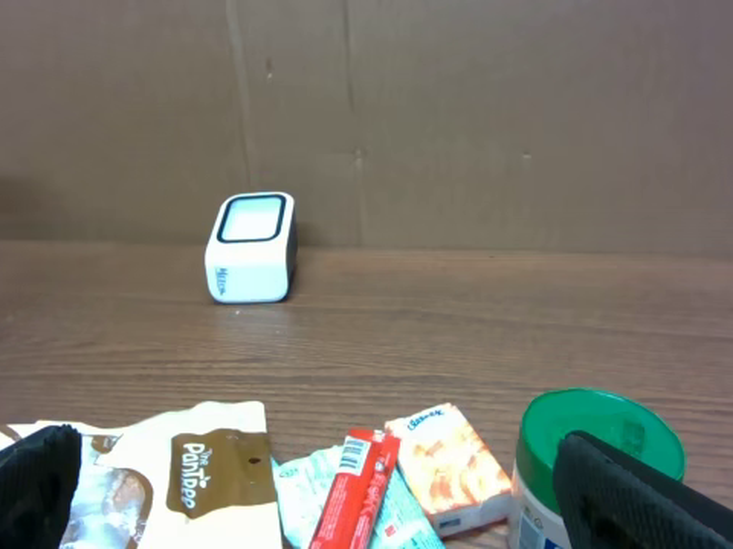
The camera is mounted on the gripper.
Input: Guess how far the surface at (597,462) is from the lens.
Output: 85 mm.
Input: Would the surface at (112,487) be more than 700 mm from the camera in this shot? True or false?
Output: False.
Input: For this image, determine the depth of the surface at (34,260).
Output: 695 mm.
